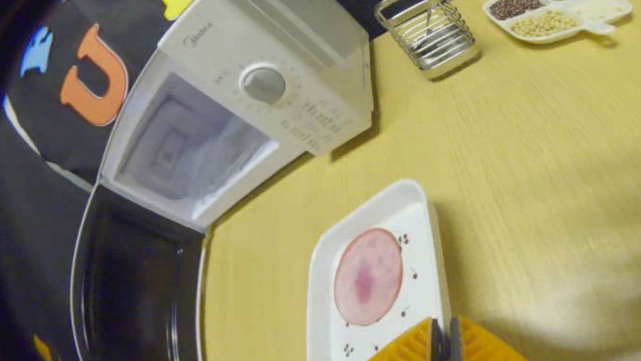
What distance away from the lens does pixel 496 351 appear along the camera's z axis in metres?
0.09

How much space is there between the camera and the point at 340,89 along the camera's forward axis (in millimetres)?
291

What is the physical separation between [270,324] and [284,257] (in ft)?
0.29

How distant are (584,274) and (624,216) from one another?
0.167 feet

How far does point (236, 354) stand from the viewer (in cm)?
33.6

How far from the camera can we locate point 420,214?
20.0 cm

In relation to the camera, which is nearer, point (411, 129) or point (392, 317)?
point (392, 317)

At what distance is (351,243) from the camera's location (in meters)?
0.24

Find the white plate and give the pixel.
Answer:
(417, 221)

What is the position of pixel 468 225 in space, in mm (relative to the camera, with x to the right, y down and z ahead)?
(104, 36, 195)

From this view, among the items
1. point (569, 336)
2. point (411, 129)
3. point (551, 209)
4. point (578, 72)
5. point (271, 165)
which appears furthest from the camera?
point (271, 165)

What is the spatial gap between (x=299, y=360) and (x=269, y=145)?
291 mm

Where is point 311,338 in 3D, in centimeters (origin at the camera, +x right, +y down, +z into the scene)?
(-1.7, 13.6, 21.0)

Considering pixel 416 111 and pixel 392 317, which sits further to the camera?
pixel 416 111

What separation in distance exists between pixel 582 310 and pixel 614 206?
80mm

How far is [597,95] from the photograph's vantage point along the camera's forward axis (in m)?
0.16

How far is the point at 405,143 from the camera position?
0.29 m

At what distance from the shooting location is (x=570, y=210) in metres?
0.14
